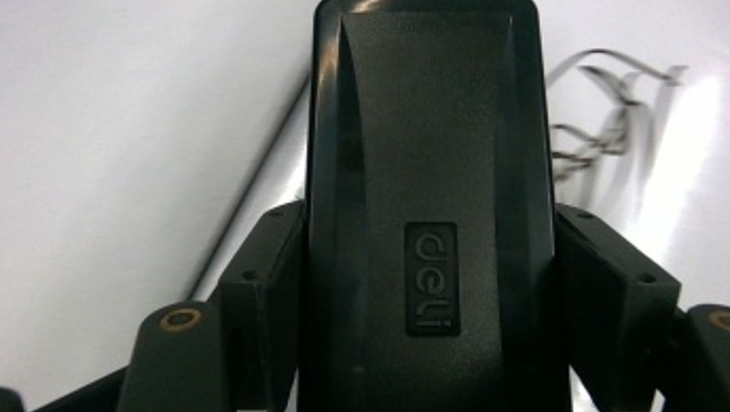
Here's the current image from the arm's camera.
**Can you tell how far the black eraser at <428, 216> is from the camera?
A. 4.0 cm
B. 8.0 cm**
B

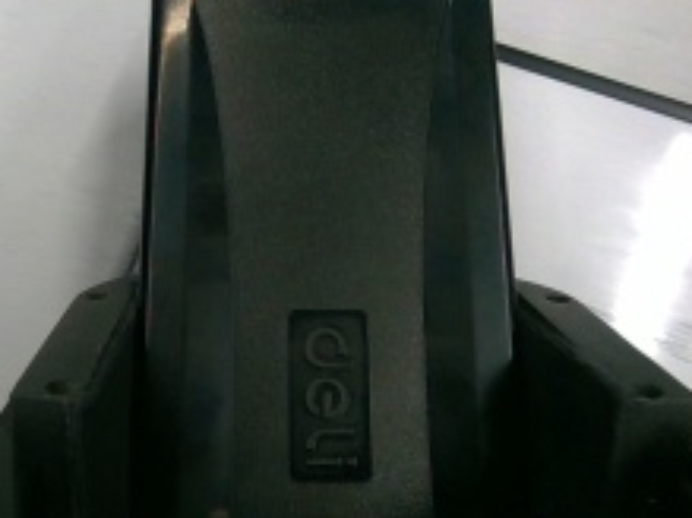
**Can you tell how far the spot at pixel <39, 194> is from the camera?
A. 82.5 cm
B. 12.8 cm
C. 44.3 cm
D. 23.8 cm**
B

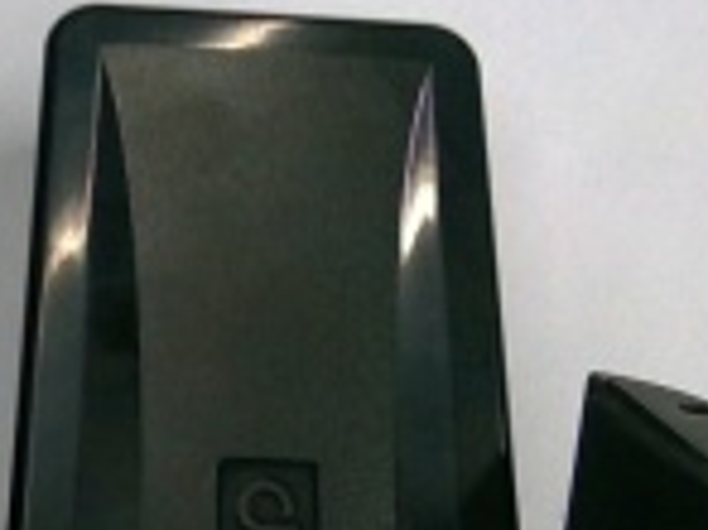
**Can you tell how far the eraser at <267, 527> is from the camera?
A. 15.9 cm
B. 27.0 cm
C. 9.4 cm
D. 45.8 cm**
C

